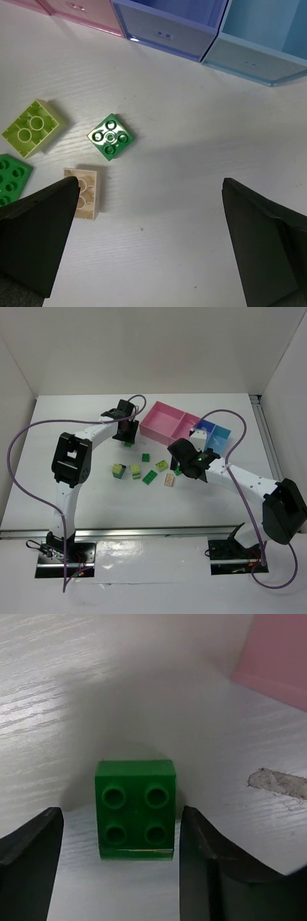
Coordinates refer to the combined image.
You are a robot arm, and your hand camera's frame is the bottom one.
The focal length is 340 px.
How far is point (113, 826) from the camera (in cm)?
13.8
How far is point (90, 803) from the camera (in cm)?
15.4
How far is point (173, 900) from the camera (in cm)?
17.2
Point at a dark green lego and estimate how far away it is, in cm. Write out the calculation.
Location: (135, 809)
Edge pixels: (135, 760), (135, 859)
Apparent size = 859 - 760 = 99 px
Physical size ≈ 4.2 cm
Distance = focal length · physical size / apparent size = 340 · 4.2 / 99 = 14.4 cm
